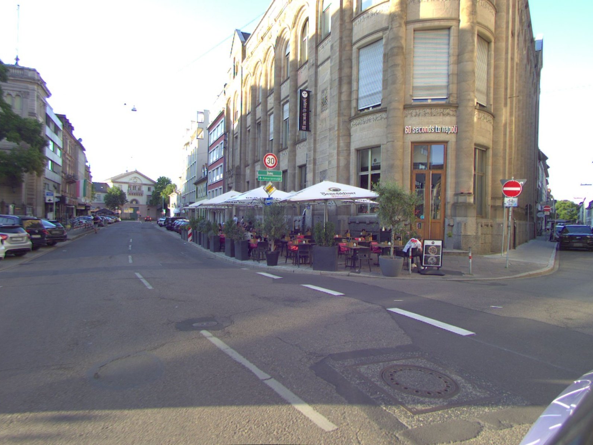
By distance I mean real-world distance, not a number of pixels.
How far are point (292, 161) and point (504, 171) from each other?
45.1 ft

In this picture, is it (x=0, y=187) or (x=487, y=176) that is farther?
(x=0, y=187)

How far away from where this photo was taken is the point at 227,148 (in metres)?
47.5

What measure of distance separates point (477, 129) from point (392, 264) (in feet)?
36.0

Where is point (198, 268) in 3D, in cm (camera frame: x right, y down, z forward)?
(-332, 148, 1222)

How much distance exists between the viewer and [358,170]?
825 inches

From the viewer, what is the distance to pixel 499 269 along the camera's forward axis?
1338cm

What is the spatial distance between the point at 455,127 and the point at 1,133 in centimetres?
3040

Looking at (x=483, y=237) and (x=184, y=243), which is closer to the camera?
(x=483, y=237)

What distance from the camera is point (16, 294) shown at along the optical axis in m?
7.45

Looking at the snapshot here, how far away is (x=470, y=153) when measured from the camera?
18.3 m

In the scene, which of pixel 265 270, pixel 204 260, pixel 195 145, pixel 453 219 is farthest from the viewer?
pixel 195 145

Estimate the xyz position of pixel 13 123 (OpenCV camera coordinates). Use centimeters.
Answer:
(-1909, -642, 2337)

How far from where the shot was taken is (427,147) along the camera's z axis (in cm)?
1970

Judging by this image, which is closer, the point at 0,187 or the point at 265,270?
the point at 265,270

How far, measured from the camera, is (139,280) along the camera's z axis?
908 cm

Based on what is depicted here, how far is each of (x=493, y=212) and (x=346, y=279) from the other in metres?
13.8

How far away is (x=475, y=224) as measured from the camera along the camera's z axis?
18.2 m

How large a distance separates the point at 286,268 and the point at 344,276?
2.50 metres

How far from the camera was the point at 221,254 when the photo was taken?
16452 millimetres

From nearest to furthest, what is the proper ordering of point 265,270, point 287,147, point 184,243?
point 265,270 < point 184,243 < point 287,147

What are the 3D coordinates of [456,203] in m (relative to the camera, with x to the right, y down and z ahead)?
(7.70, -0.90, 18.44)

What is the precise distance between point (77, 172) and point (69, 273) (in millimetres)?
72947
